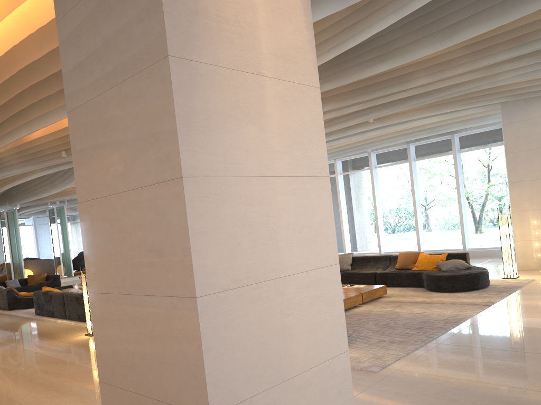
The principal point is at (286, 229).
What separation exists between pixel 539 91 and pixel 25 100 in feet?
29.9

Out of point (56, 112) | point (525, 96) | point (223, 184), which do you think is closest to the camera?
point (223, 184)

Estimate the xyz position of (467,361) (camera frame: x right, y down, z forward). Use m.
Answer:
(1.80, 1.32, 4.67)

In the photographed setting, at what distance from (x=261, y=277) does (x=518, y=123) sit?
29.4 ft

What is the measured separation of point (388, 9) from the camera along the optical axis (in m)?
4.78

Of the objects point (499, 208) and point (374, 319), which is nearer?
point (374, 319)

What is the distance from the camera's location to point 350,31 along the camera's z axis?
527cm

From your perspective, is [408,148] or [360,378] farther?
[408,148]

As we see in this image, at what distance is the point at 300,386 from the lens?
2.94 m

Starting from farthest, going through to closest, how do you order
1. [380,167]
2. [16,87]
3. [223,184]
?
1. [380,167]
2. [16,87]
3. [223,184]

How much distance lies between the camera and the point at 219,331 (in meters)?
2.50

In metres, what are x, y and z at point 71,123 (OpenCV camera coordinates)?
(-1.47, -0.72, 3.20)

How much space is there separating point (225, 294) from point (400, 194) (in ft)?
42.1

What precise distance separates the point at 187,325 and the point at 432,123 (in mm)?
11428

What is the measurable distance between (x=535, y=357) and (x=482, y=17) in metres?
3.72

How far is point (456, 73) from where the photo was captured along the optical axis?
23.0ft

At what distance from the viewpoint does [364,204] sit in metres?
15.6

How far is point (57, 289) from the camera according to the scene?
36.1 feet

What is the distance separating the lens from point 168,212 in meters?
2.51

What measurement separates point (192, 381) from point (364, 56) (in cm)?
530

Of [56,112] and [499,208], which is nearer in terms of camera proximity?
[56,112]

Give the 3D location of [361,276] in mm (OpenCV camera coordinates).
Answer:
(1591, 1002, 9949)

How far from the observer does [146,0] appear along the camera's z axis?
8.12 ft
